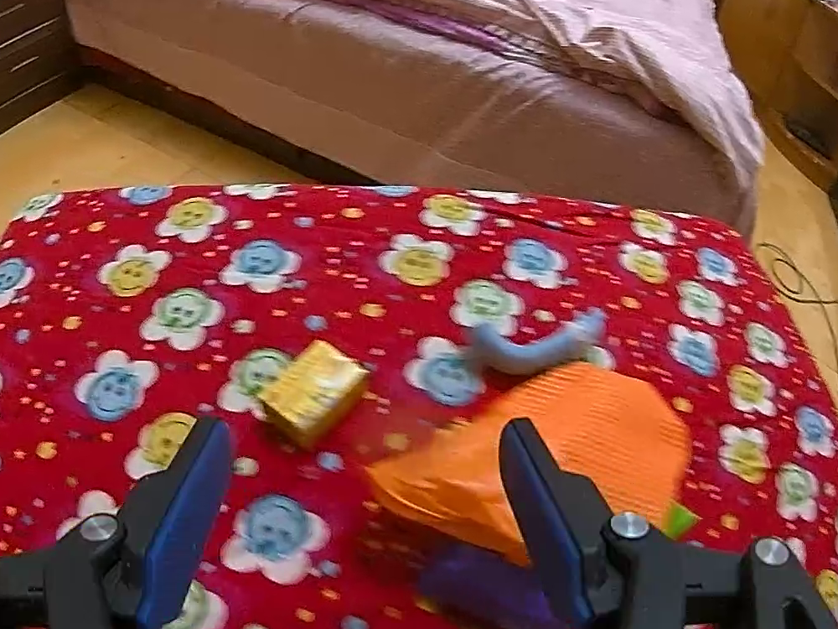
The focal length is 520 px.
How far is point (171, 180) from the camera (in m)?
1.188
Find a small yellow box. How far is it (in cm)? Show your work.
Position in the image: (319, 387)
Edges: (278, 428), (348, 358)
Apparent size = √((348 − 278)² + (428 − 358)²) = 99 px
Real size ≈ 4.3 cm
Depth = focal length × real size / apparent size = 520 × 4.3 / 99 = 22.6 cm
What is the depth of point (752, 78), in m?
2.087
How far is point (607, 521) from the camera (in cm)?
7.7
